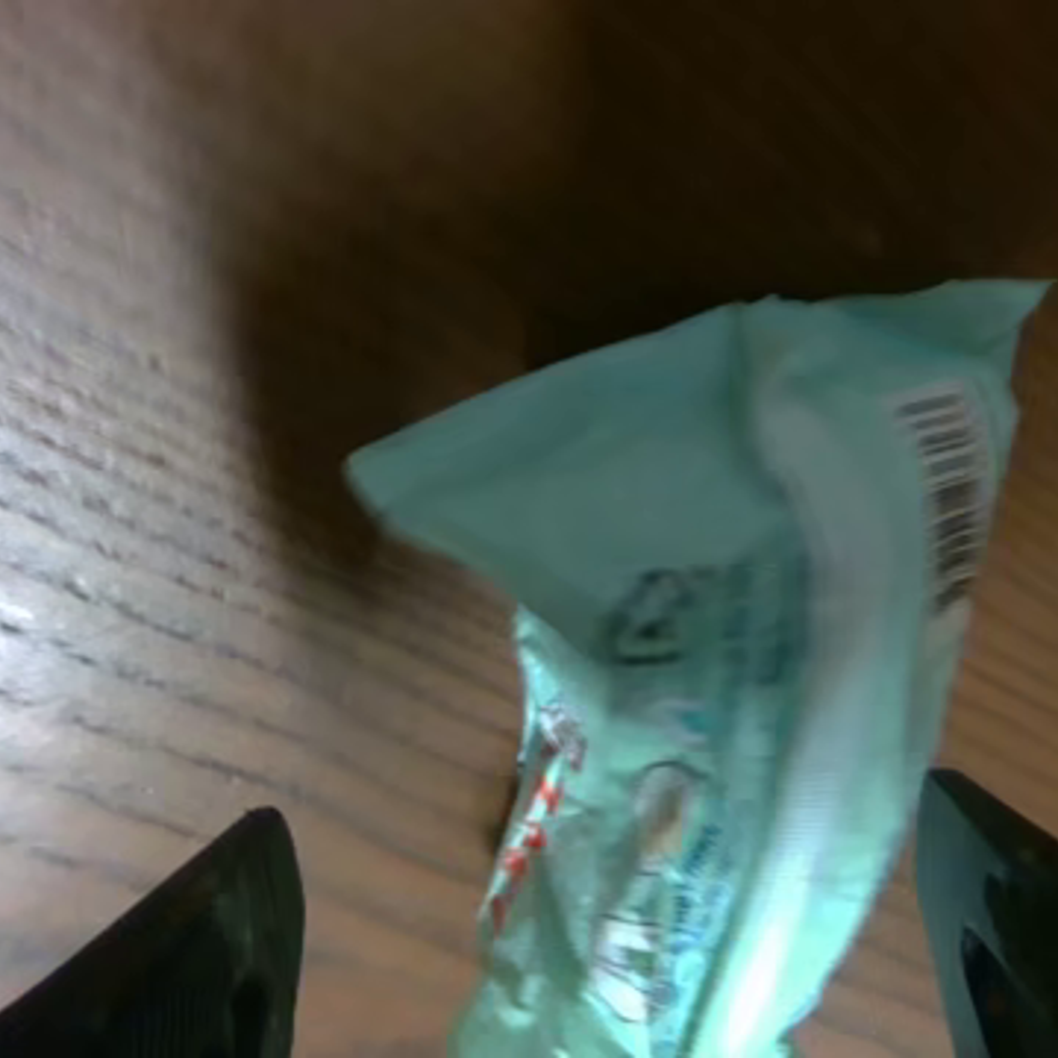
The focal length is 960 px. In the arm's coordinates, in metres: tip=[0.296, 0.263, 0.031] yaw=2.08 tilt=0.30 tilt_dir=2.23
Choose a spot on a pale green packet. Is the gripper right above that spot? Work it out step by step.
Pale green packet: pixel (715, 489)
Where the gripper would land: (547, 804)
Offset right in the picture ≈ 0.016 m
Offset up in the picture ≈ 0.036 m
Picture right, in the arm's axes = (cos(yaw), sin(yaw)) = (cos(2.08), sin(2.08)) = (-0.487, 0.873)
Picture up, in the arm's axes = (-sin(yaw), cos(yaw)) = (-0.873, -0.487)
Move = offset right × picture right + offset up × picture up = 0.016 × (-0.487, 0.873) + 0.036 × (-0.873, -0.487) = (-0.039, -0.004) m
Goal = tip + move = (0.296, 0.263) + (-0.039, -0.004) = (0.257, 0.259) m
Length of the move = √((-0.039)² + (-0.004)²) = 0.039 m
Lined up (within 0.02 m)? 0.039 ≥ 0.02, so no
